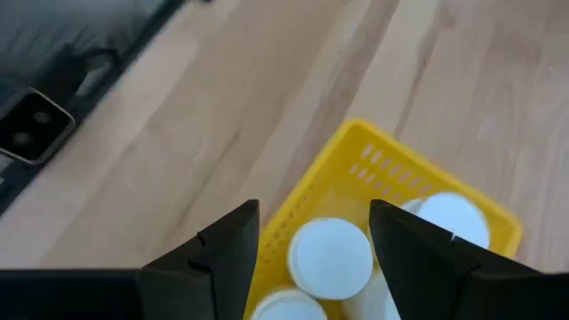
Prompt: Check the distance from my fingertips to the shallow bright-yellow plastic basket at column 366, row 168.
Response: 10 cm

